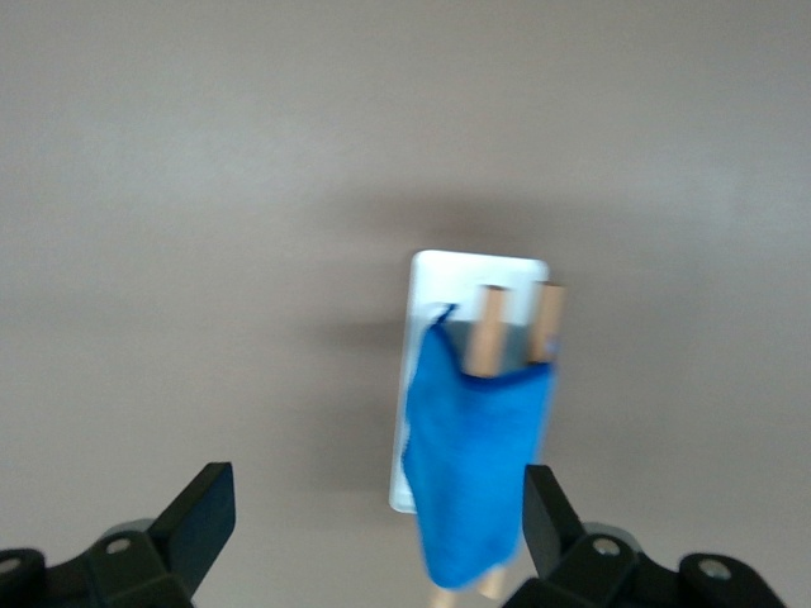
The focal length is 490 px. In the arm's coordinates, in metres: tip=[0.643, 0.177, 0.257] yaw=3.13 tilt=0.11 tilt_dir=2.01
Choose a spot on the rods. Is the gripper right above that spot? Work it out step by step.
Rods: pixel (484, 333)
Spot straight below the gripper: (382, 324)
Error right in the picture ≈ 0.061 m
Error up in the picture ≈ 0.024 m
Picture right, in the arm's axes = (cos(yaw), sin(yaw)) = (cos(3.13), sin(3.13)) = (-1.000, 0.012)
Picture up, in the arm's axes = (-sin(yaw), cos(yaw)) = (-0.012, -1.000)
Move = error right × picture right + error up × picture up = 0.061 × (-1.000, 0.012) + 0.024 × (-0.012, -1.000) = (-0.061, -0.023) m
New position = tip + move = (0.643, 0.177) + (-0.061, -0.023) = (0.582, 0.154) m
Length of the move = √((-0.061)² + (-0.023)²) = 0.065 m
Lined up (within 0.02 m)? 0.065 ≥ 0.02, so no
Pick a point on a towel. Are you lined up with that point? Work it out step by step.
Towel: pixel (474, 470)
Spot straight below the gripper: (382, 324)
Error right in the picture ≈ 0.056 m
Error up in the picture ≈ -0.064 m
Picture right, in the arm's axes = (cos(yaw), sin(yaw)) = (cos(3.13), sin(3.13)) = (-1.000, 0.012)
Picture up, in the arm's axes = (-sin(yaw), cos(yaw)) = (-0.012, -1.000)
Move = error right × picture right + error up × picture up = 0.056 × (-1.000, 0.012) + (-0.064) × (-0.012, -1.000) = (-0.055, 0.065) m
New position = tip + move = (0.643, 0.177) + (-0.055, 0.065) = (0.588, 0.242) m
Length of the move = √((-0.055)² + 0.065²) = 0.085 m
Lined up (within 0.02 m)? 0.085 ≥ 0.02, so no
